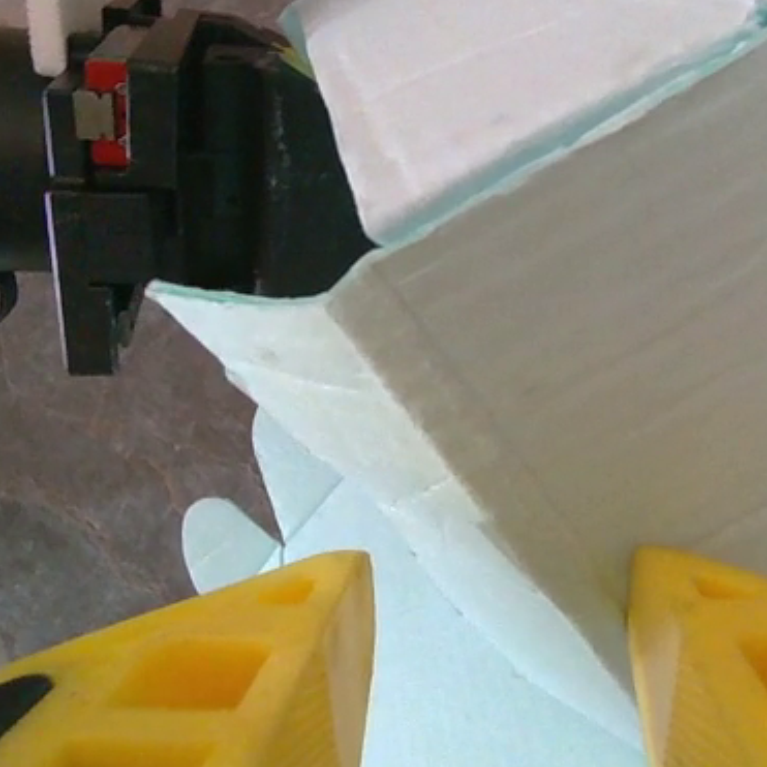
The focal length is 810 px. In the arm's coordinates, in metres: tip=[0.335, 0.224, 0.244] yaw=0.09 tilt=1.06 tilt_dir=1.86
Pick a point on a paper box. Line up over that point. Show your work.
Paper box: at (606, 342)
Where the gripper would land: (501, 586)
Gap right in the picture: about 0.020 m
Gap up in the picture: about 0.015 m
Picture right, in the arm's axes = (cos(yaw), sin(yaw)) = (cos(0.09), sin(0.09)) = (0.996, 0.090)
Picture up, in the arm's axes = (-sin(yaw), cos(yaw)) = (-0.090, 0.996)
Move = gap right * picture right + gap up * picture up = 0.020 * (0.996, 0.090) + 0.015 * (-0.090, 0.996) = (0.019, 0.017) m
Target = tip + move = (0.335, 0.224) + (0.019, 0.017) = (0.354, 0.241) m
Distance to move = sqrt(0.019^2 + 0.017^2) = 0.025 m
Lined up before the move (within 0.02 m)? 0.025 >= 0.02, so no
